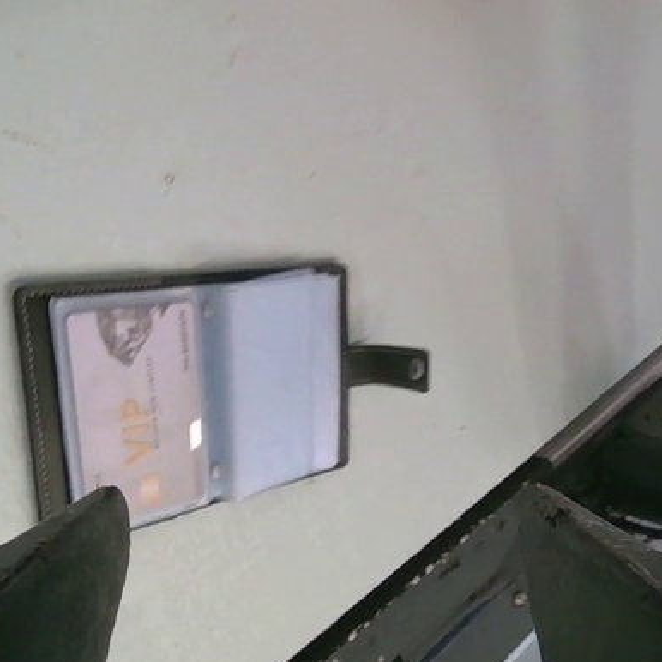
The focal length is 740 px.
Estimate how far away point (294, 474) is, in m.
0.357
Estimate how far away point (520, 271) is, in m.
0.460
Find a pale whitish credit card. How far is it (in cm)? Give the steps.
Location: (131, 342)
Endpoints: (129, 306), (149, 519)
Size in pixels = sqrt((149 - 129)^2 + (519 - 306)^2) = 214 px
Real size: about 8.9 cm
Distance from the camera = focal length * real size / size in pixels = 740 * 8.9 / 214 = 30.8 cm
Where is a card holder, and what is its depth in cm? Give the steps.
Location: (191, 367)
Endpoints: (217, 271), (233, 499)
Size in pixels = sqrt((233 - 217)^2 + (499 - 271)^2) = 229 px
Real size: about 10.1 cm
Distance from the camera = focal length * real size / size in pixels = 740 * 10.1 / 229 = 32.6 cm
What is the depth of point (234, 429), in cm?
32.5
